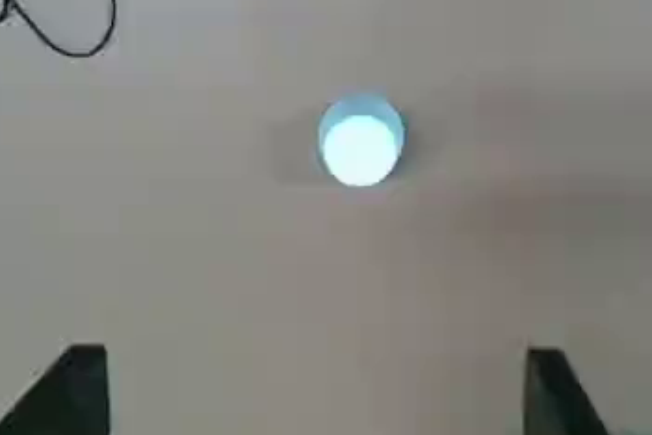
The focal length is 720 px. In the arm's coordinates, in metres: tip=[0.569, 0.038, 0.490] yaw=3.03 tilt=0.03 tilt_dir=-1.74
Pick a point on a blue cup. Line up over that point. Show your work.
Blue cup: pixel (359, 140)
Going straight down, the gripper lands at: (357, 140)
Gap right in the picture ≈ 0.002 m
Gap up in the picture ≈ 0.000 m
Picture right, in the arm's axes = (cos(yaw), sin(yaw)) = (cos(3.03), sin(3.03)) = (-0.994, 0.111)
Picture up, in the arm's axes = (-sin(yaw), cos(yaw)) = (-0.111, -0.994)
Move = gap right * picture right + gap up * picture up = 0.002 * (-0.994, 0.111) + 0.000 * (-0.111, -0.994) = (-0.002, 0.000) m
Target = tip + move = (0.569, 0.038) + (-0.002, 0.000) = (0.567, 0.038) m
Length of the move = sqrt((-0.002)^2 + 0.000^2) = 0.002 m
Lined up before moving (within 0.02 m)? 0.002 < 0.02, so yes
